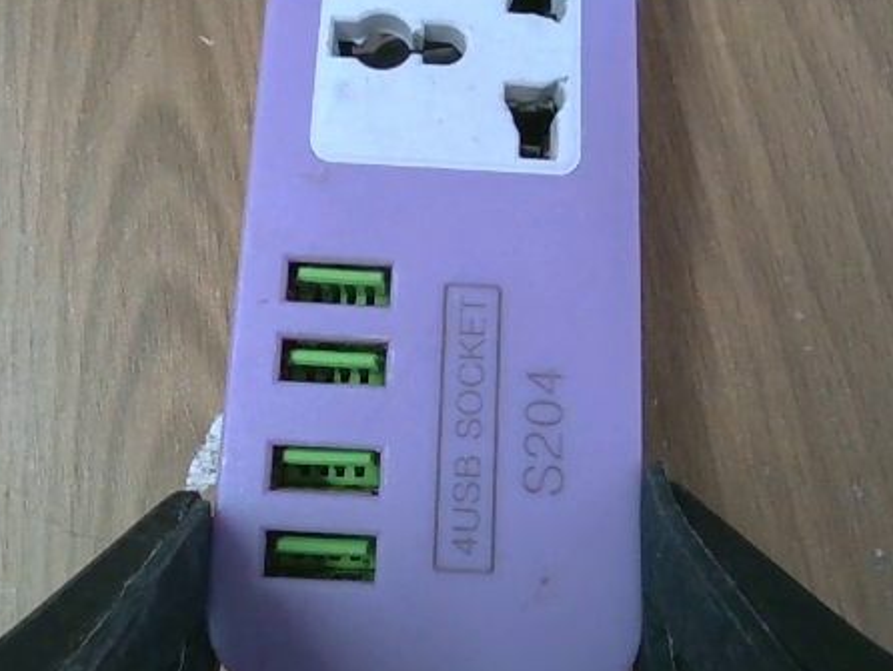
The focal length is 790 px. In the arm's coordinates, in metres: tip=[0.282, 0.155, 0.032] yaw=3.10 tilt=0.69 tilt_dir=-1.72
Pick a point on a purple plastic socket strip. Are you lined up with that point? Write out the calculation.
Purple plastic socket strip: pixel (489, 599)
Going straight down, the gripper lands at: (423, 532)
Offset right in the image ~ 0.006 m
Offset up in the image ~ -0.007 m
Image right, in the arm's axes = (cos(yaw), sin(yaw)) = (cos(3.10), sin(3.10)) = (-0.999, 0.042)
Image up, in the arm's axes = (-sin(yaw), cos(yaw)) = (-0.042, -0.999)
Move = offset right * image right + offset up * image up = 0.006 * (-0.999, 0.042) + (-0.007) * (-0.042, -0.999) = (-0.006, 0.007) m
New position = tip + move = (0.282, 0.155) + (-0.006, 0.007) = (0.276, 0.162) m
Length of the move = sqrt((-0.006)**2 + 0.007**2) = 0.009 m
Lined up (within 0.02 m)? 0.009 < 0.02, so yes
